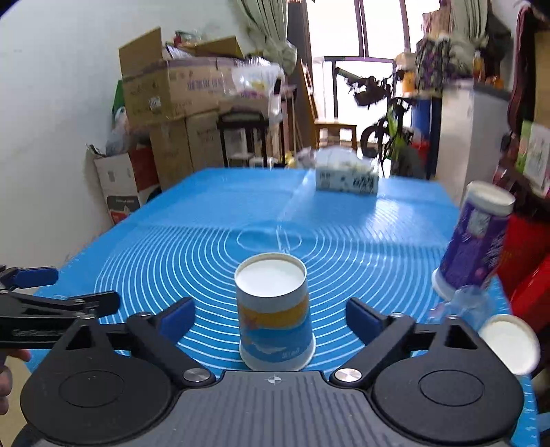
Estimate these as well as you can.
closer: the point at (274,384) or the point at (83,199) ... The point at (274,384).
measured distance the point at (432,127) to the point at (274,384) ... 2.16 metres.
the point at (386,129) observed depth ... 1.30 metres.
the point at (448,159) depth value ... 1.34 metres.
further back: the point at (432,127) or the point at (190,184) ... The point at (432,127).
